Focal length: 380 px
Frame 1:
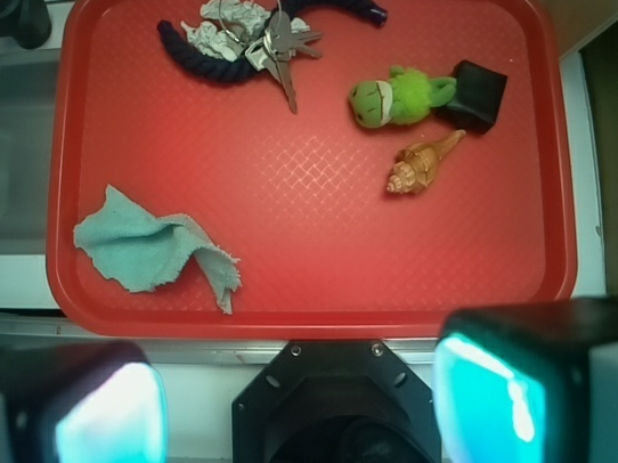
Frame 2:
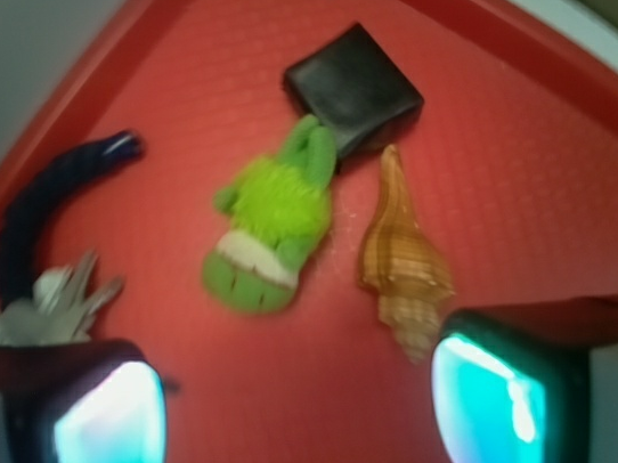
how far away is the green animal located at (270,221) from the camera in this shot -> 134 millimetres
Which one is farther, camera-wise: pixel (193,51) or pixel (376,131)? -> Pixel (193,51)
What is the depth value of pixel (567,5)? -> 177 millimetres
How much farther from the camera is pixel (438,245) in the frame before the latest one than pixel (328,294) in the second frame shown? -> 137 millimetres
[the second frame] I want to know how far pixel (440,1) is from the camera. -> 168 millimetres
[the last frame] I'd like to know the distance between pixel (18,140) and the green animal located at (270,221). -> 128 millimetres
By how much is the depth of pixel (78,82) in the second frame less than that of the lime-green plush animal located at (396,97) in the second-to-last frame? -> 111 millimetres
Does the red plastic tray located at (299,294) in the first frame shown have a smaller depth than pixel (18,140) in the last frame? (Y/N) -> N
